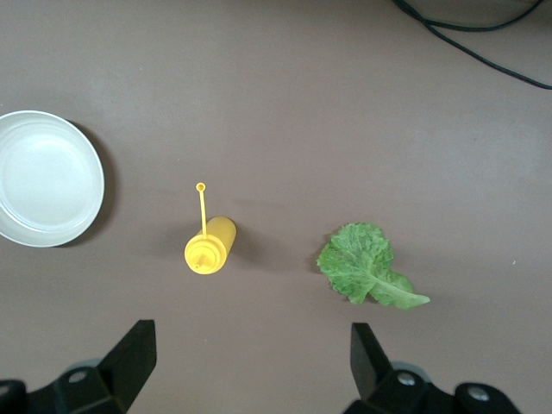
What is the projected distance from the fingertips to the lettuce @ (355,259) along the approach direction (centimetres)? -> approx. 33.5 centimetres
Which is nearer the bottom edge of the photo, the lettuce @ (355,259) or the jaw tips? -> the jaw tips
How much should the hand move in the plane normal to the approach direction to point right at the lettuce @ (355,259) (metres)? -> right: 0.131 metres / down: 0.056 metres
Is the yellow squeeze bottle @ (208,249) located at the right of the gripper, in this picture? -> no
